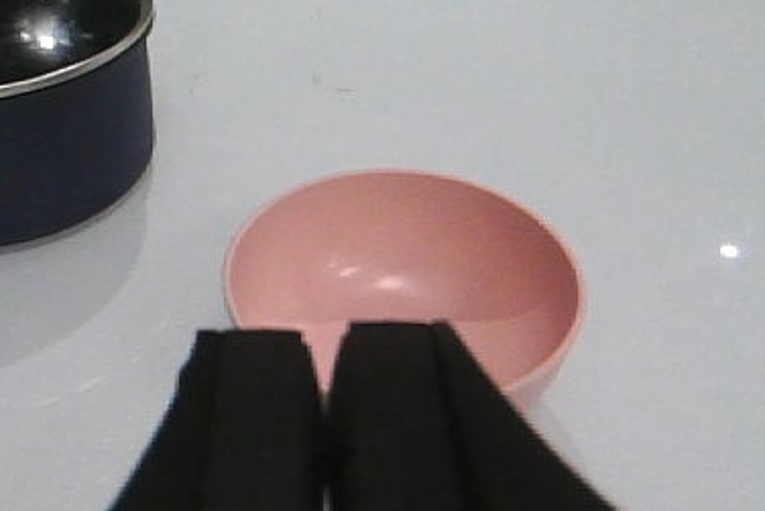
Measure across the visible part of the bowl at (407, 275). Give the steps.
Real size ≈ 13.3 cm
Edge pixels: (227, 265), (583, 301)
Apparent size = √((583 - 227)² + (301 - 265)²) = 358 px
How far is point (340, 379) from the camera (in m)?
0.102
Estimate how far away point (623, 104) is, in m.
0.592
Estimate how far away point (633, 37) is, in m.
0.665
